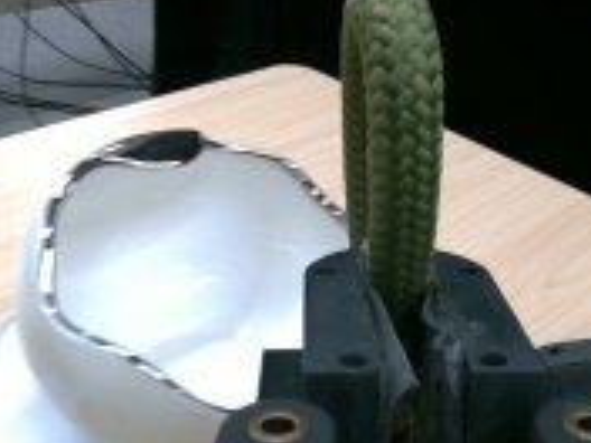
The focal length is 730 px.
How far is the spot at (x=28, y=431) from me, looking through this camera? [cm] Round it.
29 cm
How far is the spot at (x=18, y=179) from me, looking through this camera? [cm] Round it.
49 cm
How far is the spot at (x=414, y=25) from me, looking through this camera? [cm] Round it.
8 cm
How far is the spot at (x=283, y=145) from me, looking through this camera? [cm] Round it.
56 cm
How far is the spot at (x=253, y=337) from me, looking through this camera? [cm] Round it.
33 cm
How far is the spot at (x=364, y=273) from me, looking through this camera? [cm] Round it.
10 cm
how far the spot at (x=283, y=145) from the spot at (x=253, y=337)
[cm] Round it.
25 cm
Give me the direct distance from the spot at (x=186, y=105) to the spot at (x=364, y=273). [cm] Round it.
53 cm
